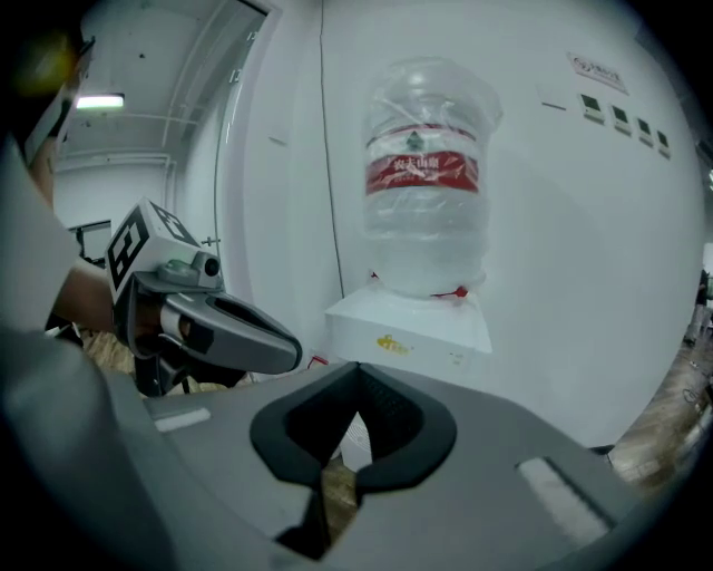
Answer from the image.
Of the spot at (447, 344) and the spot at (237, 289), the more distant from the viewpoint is the spot at (237, 289).
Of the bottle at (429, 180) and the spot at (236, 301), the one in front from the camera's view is the spot at (236, 301).
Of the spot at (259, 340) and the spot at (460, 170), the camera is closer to the spot at (259, 340).
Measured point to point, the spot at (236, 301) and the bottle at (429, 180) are 11.0 inches apart.
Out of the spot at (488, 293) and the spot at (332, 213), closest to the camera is the spot at (488, 293).
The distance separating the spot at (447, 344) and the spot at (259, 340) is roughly 9.1 inches.
